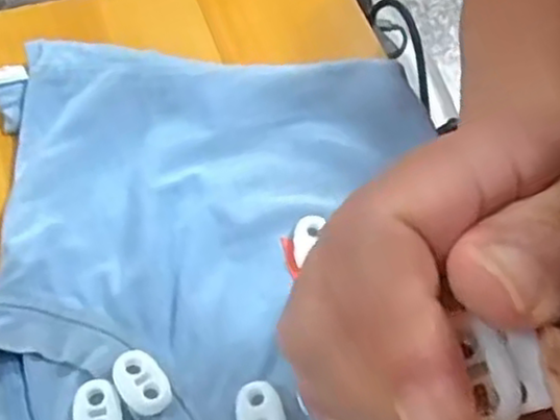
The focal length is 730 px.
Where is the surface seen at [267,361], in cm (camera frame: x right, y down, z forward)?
(-0.4, 5.1, 25.2)

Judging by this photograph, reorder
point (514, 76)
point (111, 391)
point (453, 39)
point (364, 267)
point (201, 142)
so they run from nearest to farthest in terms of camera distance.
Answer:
point (364, 267), point (111, 391), point (514, 76), point (201, 142), point (453, 39)

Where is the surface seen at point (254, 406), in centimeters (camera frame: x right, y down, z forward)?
(-0.8, 6.3, 23.8)

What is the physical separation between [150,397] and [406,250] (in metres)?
0.133

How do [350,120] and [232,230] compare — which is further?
[350,120]

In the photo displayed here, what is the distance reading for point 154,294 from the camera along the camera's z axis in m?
0.255

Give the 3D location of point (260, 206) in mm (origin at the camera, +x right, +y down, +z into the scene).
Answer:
(-8, -1, 278)

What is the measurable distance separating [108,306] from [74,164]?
0.060m

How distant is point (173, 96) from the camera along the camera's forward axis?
29.7 cm

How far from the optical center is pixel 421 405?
5.08 inches

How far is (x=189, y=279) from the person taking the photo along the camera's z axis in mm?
261

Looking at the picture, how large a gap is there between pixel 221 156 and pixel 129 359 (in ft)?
0.297

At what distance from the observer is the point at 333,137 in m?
0.302

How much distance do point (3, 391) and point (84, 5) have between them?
0.187 metres

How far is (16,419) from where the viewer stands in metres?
0.235

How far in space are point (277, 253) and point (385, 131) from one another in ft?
0.228

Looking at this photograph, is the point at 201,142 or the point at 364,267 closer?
the point at 364,267

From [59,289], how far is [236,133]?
9.3 centimetres

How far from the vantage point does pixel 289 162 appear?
0.969ft

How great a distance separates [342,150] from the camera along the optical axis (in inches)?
11.76

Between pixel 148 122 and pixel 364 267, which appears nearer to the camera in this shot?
pixel 364 267

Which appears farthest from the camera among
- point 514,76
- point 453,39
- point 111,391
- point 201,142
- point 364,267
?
point 453,39

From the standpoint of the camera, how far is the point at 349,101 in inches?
12.10
